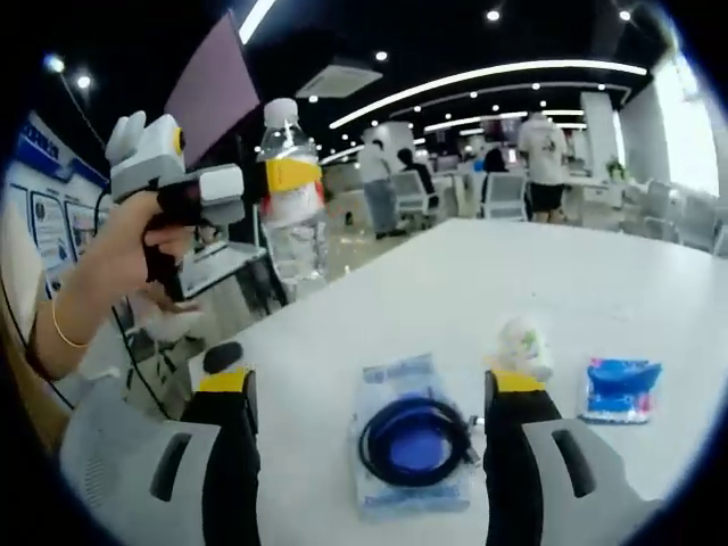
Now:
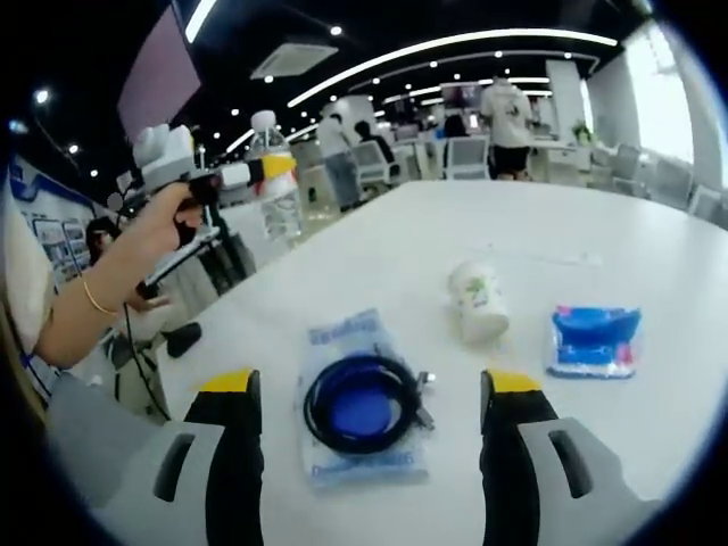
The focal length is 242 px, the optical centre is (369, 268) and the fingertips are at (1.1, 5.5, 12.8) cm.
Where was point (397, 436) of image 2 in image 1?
[447, 472]
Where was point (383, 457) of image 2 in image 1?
[433, 490]
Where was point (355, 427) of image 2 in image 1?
[410, 463]
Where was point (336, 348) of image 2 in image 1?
[390, 388]
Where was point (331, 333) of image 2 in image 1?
[386, 373]
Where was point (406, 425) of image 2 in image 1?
[455, 463]
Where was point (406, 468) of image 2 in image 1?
[452, 499]
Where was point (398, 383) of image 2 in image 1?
[450, 425]
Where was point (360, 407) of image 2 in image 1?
[414, 446]
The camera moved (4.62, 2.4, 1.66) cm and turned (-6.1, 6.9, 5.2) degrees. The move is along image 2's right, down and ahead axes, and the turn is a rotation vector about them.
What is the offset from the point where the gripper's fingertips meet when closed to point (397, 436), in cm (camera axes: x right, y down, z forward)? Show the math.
In image 1: (447, 472)
Lens distortion: too large to triangulate
Depth by eye ≈ 17.0 cm
Right of the camera ≈ 2.4 cm
Down from the camera ≈ 14.4 cm
Offset = (right, down, depth) − fingertips = (2.4, 14.4, 17.0) − (1.1, 5.5, 12.8) = (1.3, 8.9, 4.2) cm
Between the fingers? no
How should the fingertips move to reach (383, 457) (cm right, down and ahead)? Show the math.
In image 1: (433, 490)
Lens distortion: too large to triangulate
Depth by eye ≈ 15.7 cm
Right of the camera ≈ 1.2 cm
Down from the camera ≈ 15.9 cm
Offset = (right, down, depth) − fingertips = (1.2, 15.9, 15.7) − (1.1, 5.5, 12.8) = (0.1, 10.4, 2.9) cm
Between the fingers? no
